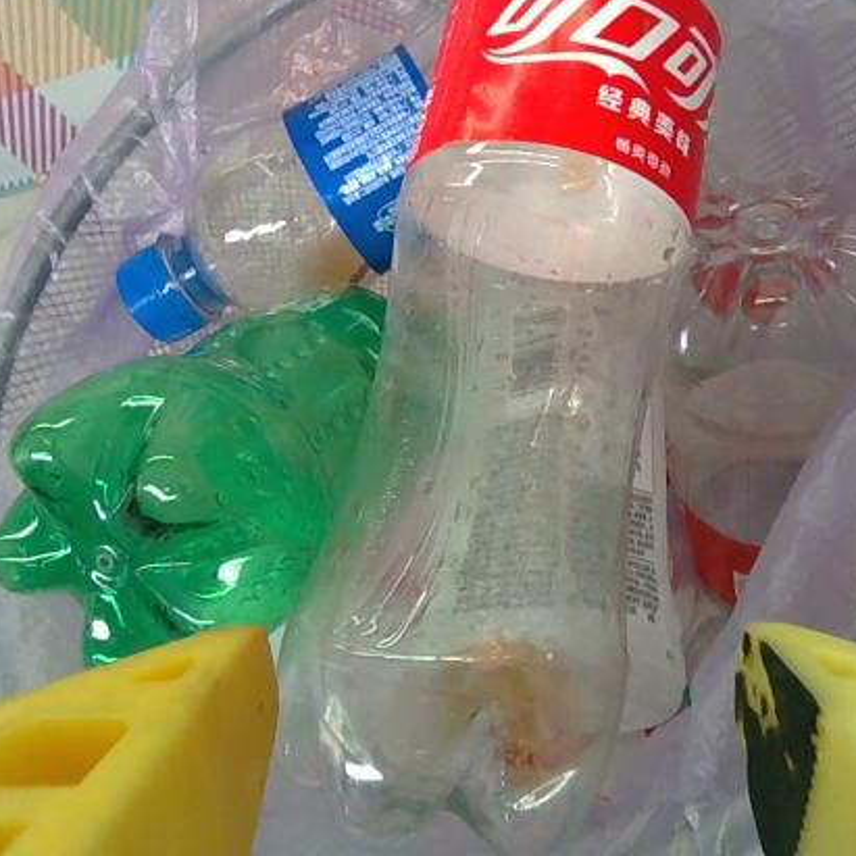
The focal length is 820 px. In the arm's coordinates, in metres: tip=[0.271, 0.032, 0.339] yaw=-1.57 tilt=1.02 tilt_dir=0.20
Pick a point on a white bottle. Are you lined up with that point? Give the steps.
White bottle: pixel (455, 646)
Spot straight below the gripper: (602, 719)
Error right in the image ≈ -0.021 m
Error up in the image ≈ 0.010 m
Image right, in the arm's axes = (cos(yaw), sin(yaw)) = (cos(-1.57), sin(-1.57)) = (0.001, -1.000)
Image up, in the arm's axes = (-sin(yaw), cos(yaw)) = (1.000, 0.001)
Move = error right × image right + error up × image up = -0.021 × (0.001, -1.000) + 0.010 × (1.000, 0.001) = (0.010, 0.021) m
Goal = tip + move = (0.271, 0.032) + (0.010, 0.021) = (0.281, 0.053) m
Length of the move = √(0.010² + 0.021²) = 0.023 m
Lined up (within 0.02 m)? 0.023 ≥ 0.02, so no
